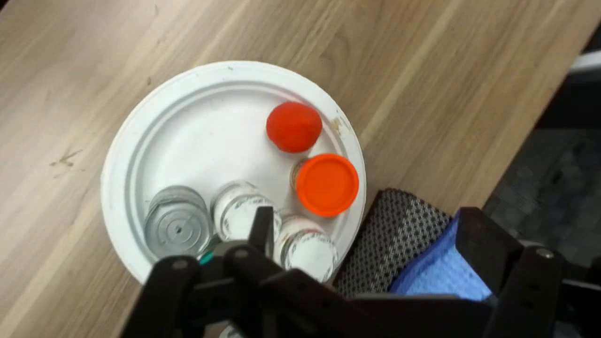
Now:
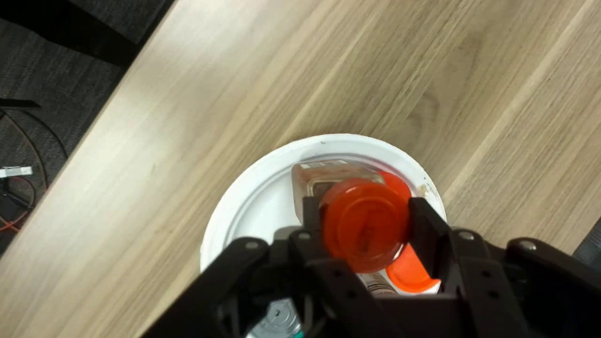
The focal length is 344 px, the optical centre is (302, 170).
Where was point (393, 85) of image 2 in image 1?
[304, 23]
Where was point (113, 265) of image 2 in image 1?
[2, 200]
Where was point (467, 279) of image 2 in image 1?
on the gripper
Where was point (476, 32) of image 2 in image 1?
out of view
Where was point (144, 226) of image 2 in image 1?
[39, 157]
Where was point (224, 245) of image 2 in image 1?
[128, 175]
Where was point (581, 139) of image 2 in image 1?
[486, 87]
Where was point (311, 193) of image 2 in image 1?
moved
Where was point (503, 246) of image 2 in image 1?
[422, 189]
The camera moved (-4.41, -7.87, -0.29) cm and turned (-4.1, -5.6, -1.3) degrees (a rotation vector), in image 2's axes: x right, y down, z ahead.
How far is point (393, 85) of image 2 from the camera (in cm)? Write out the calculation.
Match in image 1: (304, 23)
Lens distortion: small
Corrected for the turn = (304, 23) rotated by (4.1, 5.6, 1.3) degrees = (342, -8)
Disparity in y = -8 - 85 = -93 px
Pixels from centre = -8 - 170 = -178 px
Depth = (focal length · move down - pixels from centre · move ahead) / disparity = (344 · (-7.87) - (-178) · (-0.29)) / (-93) = (-2707.28 - 51.62) / (-93) = -2758.9 / (-93) = 29.7 cm
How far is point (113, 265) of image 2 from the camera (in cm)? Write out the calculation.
Match in image 1: (2, 200)
Lens distortion: small
Corrected for the turn = (2, 200) rotated by (4.1, 5.6, 1.3) degrees = (57, 168)
Disparity in y = 168 - 265 = -97 px
Pixels from centre = 168 - 170 = -2 px
Depth = (focal length · move down - pixels from centre · move ahead) / disparity = (344 · (-7.87) - (-2) · (-0.29)) / (-97) = (-2707.28 - 0.58) / (-97) = -2707.86 / (-97) = 27.9 cm
